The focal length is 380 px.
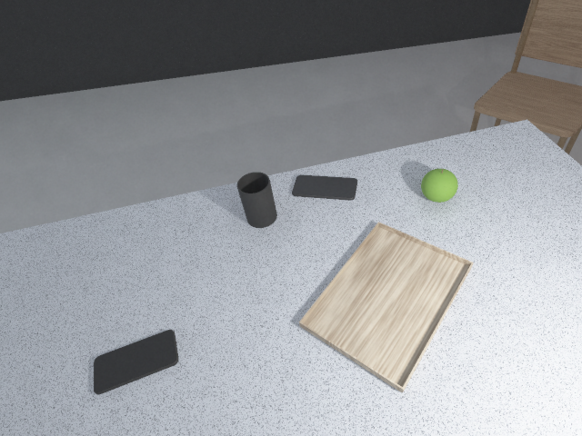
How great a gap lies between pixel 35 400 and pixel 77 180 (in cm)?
224.2

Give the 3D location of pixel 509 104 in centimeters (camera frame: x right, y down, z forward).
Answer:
(103.2, -53.4, 181.2)

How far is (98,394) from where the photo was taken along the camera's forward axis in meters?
0.669

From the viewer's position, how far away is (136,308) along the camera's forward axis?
0.784m

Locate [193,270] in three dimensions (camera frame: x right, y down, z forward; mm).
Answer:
(-213, 114, 835)

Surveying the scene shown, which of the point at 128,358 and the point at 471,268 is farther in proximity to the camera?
the point at 471,268

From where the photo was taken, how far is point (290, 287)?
2.539ft

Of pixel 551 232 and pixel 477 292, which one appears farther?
pixel 551 232

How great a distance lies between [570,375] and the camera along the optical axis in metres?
0.600

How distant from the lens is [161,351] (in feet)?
2.309

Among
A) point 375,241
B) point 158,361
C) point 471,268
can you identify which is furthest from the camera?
point 375,241

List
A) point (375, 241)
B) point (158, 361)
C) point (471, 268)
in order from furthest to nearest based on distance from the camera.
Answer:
point (375, 241), point (471, 268), point (158, 361)

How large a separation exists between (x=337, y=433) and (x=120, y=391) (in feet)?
1.246

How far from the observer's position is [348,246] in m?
0.827

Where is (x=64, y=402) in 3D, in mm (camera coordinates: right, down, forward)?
(-395, 322, 668)

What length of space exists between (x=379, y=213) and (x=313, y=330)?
332mm

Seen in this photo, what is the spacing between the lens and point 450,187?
833 mm

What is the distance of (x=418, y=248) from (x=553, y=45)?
65.38 inches

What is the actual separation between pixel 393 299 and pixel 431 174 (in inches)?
11.97

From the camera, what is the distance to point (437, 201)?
85.8 centimetres

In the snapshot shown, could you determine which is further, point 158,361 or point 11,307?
point 11,307

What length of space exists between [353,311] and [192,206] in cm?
49.3

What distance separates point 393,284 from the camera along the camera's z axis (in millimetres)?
746
